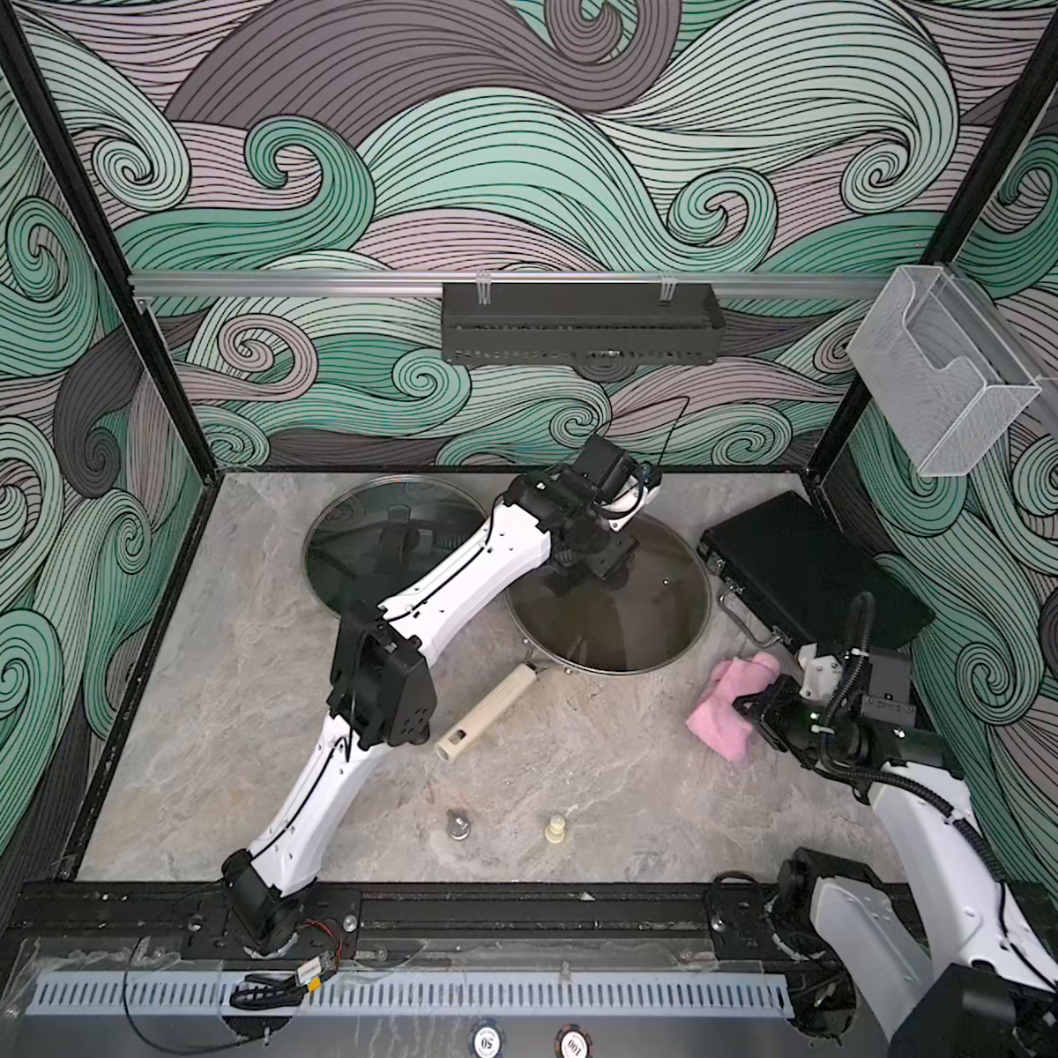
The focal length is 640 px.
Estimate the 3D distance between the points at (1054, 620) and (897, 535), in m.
0.30
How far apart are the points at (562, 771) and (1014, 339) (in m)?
0.80
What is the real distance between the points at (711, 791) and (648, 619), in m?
0.36
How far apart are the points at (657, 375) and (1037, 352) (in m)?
0.51
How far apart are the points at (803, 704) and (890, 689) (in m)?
0.11
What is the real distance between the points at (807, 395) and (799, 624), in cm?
45.0
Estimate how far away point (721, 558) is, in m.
1.04
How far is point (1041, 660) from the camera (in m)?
0.79
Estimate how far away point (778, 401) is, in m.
1.17
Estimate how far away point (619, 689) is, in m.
0.95
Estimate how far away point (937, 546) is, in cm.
96.1
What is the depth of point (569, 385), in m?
1.15
